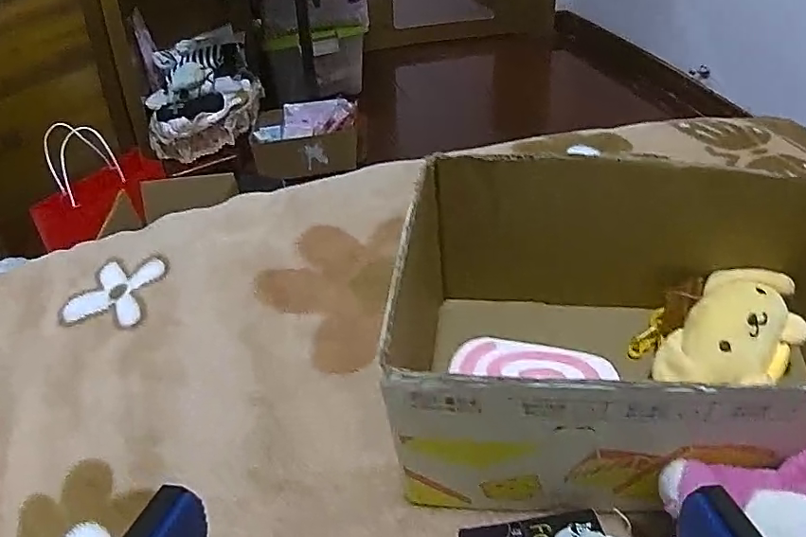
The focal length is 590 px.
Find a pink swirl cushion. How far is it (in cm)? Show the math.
Location: (531, 362)
Endpoints: (453, 354), (612, 366)
Span in pixels = √((612 - 453)² + (366 - 354)²) = 159 px
Physical span ≈ 7.6 cm
Depth = focal length · physical span / span in pixels = 590 · 7.6 / 159 = 28.2 cm
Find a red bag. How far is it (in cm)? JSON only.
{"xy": [92, 199], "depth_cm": 78.2}
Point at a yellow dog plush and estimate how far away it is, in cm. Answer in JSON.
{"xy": [729, 328], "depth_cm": 28.8}
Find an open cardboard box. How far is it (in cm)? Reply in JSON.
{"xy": [660, 431], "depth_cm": 21.1}
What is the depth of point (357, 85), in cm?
159.6
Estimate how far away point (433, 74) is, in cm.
181.6
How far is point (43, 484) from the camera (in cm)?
28.0
